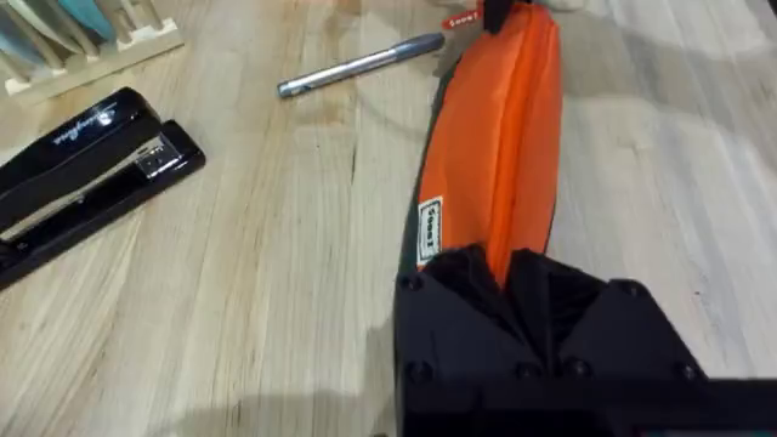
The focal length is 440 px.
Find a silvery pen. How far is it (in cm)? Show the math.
Location: (362, 64)
Opposite edges: (276, 91), (444, 37)
Size in the image = √((444 − 276)² + (91 − 37)²) = 176 px
True size ≈ 14.3 cm
Distance from the camera = focal length × true size ÷ size in the image = 440 × 14.3 ÷ 176 = 35.8 cm
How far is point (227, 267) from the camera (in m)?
0.28
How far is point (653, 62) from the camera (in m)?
0.37
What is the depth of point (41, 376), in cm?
24.7
